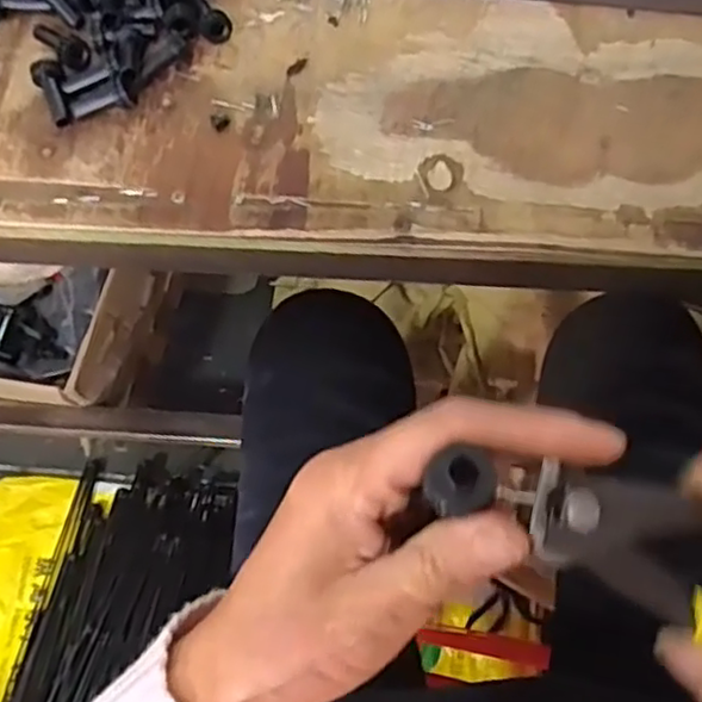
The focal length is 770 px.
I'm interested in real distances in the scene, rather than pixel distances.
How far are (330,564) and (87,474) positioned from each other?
39.40 inches

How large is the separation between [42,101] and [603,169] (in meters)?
0.324

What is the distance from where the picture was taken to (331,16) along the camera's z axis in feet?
1.550

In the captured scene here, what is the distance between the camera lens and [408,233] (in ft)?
1.374

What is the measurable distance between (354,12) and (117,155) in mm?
164

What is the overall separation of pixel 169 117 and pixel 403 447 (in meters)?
0.316

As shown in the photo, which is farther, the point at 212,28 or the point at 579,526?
the point at 212,28

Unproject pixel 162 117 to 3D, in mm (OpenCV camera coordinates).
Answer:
(-108, -135, 464)

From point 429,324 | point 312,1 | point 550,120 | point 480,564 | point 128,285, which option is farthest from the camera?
point 429,324

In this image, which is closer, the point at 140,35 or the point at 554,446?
the point at 554,446

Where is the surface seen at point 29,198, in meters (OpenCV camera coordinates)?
(-0.180, -0.085, 0.456)

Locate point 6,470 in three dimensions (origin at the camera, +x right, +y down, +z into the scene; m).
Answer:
(-0.501, 0.176, 1.169)

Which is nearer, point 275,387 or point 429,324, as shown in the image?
point 275,387

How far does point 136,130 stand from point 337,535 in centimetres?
32.0

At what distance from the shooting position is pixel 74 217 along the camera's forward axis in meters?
0.450

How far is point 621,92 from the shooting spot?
1.410 feet

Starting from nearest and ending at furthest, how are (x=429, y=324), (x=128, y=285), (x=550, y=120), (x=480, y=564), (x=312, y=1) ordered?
(x=480, y=564)
(x=550, y=120)
(x=312, y=1)
(x=128, y=285)
(x=429, y=324)

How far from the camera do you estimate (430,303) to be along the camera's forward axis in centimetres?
115.4

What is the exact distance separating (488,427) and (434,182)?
0.789 ft

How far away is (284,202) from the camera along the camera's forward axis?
43.4cm

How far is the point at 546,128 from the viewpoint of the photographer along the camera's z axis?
0.429 m

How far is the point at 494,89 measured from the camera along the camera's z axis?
443mm

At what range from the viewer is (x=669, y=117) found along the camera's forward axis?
0.420 m
